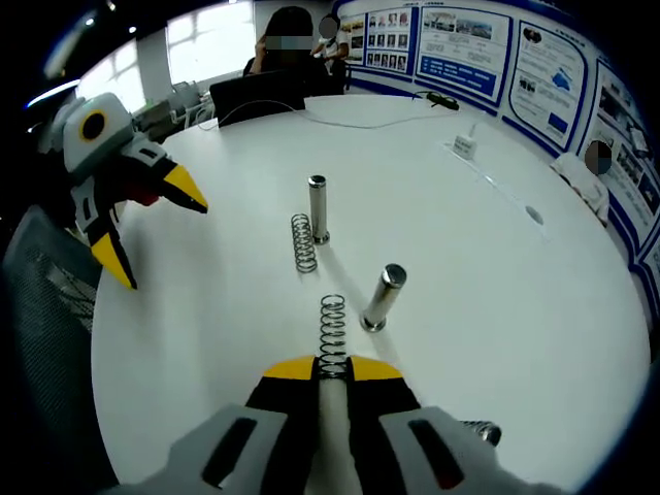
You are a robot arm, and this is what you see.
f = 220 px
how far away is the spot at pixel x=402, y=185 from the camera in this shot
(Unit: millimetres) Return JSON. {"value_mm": 239}
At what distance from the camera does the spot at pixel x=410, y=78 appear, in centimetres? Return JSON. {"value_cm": 192.7}
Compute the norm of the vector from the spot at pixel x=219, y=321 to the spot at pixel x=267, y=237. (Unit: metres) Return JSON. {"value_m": 0.083}
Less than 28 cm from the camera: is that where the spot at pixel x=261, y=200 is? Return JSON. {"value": true}
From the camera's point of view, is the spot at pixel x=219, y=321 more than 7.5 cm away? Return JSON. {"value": true}
